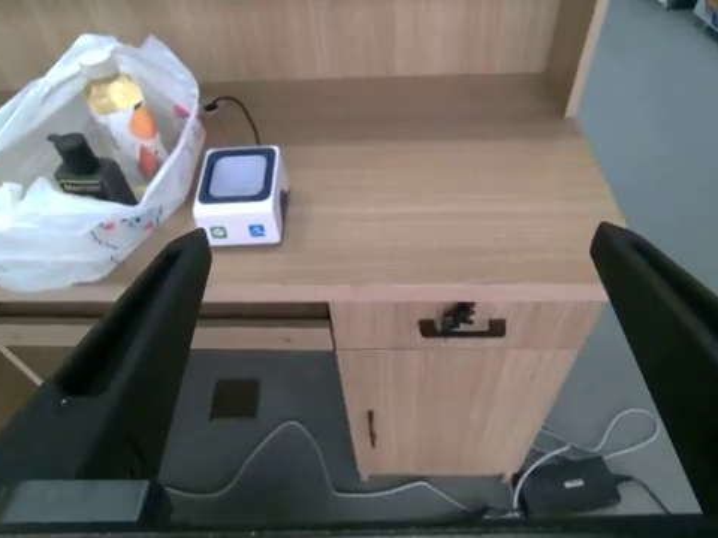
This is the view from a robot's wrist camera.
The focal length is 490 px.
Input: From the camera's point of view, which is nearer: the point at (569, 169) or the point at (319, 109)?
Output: It looks like the point at (569, 169) is nearer.
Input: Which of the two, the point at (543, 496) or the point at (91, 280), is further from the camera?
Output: the point at (543, 496)
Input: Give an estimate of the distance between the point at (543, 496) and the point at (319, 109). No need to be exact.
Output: Close to 35 inches.
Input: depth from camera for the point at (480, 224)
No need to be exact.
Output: The depth is 21 inches.
